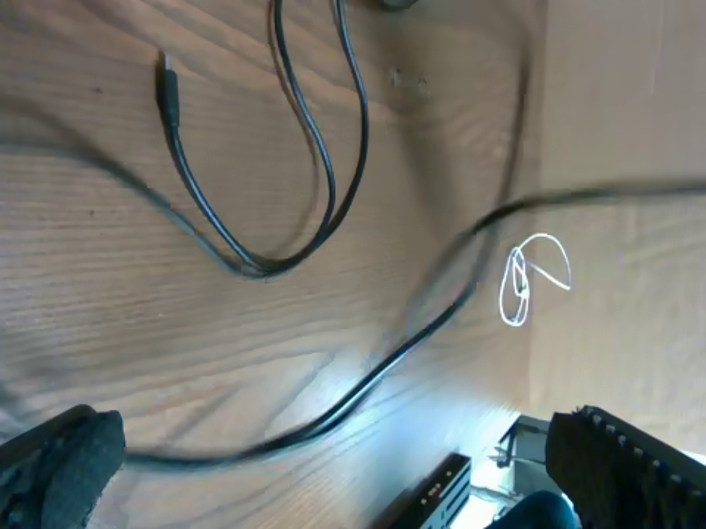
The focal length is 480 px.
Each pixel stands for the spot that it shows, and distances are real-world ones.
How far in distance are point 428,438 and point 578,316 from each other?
45.7 centimetres

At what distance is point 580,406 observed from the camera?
34.42 inches

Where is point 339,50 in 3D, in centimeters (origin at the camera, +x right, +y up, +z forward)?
(-1.0, 15.8, 35.2)

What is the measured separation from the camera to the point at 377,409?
1.443 feet

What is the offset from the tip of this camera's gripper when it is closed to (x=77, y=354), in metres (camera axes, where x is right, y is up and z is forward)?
(-0.120, -0.007, 0.114)

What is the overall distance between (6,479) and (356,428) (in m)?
0.367

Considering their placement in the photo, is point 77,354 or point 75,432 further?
point 77,354

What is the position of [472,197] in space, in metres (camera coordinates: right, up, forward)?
(0.149, 0.084, 0.601)

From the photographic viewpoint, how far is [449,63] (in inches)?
20.27

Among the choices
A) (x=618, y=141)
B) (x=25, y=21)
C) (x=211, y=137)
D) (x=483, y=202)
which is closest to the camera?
(x=25, y=21)

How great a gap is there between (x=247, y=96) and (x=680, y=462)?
27.0 cm

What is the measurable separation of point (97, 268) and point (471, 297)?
1.613 ft

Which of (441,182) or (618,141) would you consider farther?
(618,141)

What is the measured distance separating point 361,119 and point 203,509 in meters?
0.296

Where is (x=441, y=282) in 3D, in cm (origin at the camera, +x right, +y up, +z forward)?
(10.0, -2.1, 54.2)

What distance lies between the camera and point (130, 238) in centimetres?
22.7

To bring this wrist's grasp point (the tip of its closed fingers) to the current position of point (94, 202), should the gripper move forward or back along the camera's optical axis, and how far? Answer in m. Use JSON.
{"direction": "forward", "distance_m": 0.116}

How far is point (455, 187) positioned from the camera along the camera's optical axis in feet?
1.814

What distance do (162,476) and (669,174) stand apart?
2.707 ft

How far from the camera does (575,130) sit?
0.827m

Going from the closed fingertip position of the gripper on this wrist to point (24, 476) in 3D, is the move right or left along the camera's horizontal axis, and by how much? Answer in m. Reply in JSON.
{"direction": "left", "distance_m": 0.047}

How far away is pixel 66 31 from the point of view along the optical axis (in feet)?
0.641

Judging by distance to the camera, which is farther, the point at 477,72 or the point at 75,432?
the point at 477,72

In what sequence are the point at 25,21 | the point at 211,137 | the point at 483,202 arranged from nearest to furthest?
the point at 25,21 → the point at 211,137 → the point at 483,202

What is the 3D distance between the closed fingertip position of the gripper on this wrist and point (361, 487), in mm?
372

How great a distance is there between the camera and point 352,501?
1.363 ft

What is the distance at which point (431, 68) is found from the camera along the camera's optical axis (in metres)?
0.479
